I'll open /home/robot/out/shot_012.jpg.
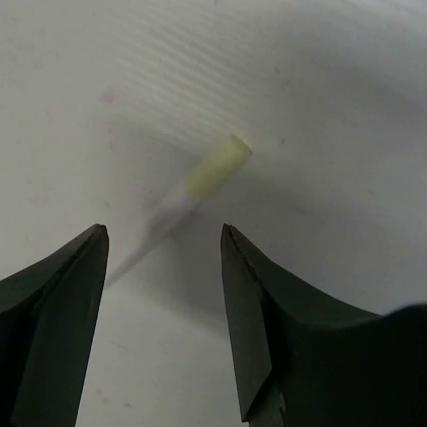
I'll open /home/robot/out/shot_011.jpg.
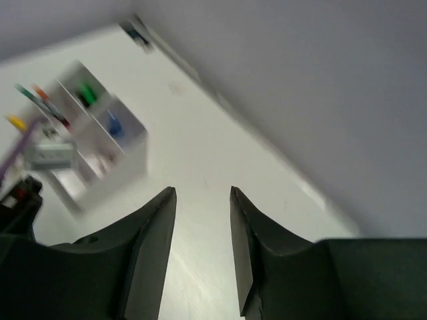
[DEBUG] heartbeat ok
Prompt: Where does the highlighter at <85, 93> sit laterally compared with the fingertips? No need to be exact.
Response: From here, 9 inches left.

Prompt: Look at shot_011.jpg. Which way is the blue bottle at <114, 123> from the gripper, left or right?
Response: Left for the blue bottle at <114, 123>.

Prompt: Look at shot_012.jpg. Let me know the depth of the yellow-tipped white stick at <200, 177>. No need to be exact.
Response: Roughly 7 inches.

